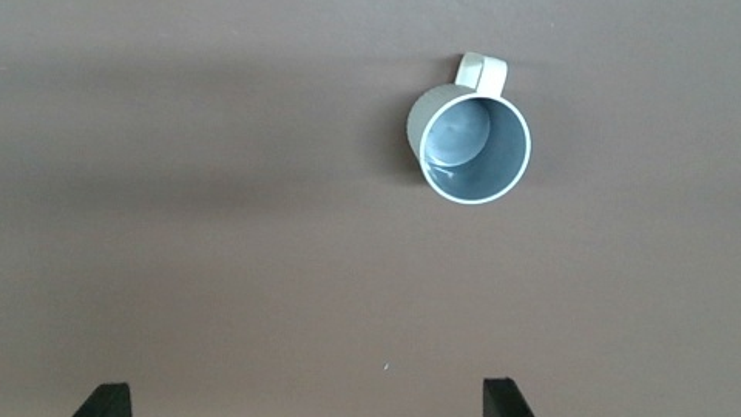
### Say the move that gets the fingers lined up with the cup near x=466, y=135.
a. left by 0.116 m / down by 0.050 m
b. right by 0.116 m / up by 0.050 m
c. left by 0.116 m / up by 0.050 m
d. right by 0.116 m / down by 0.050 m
b. right by 0.116 m / up by 0.050 m

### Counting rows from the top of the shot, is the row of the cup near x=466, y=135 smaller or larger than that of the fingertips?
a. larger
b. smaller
b. smaller

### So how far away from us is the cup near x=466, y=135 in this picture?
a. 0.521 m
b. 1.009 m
a. 0.521 m

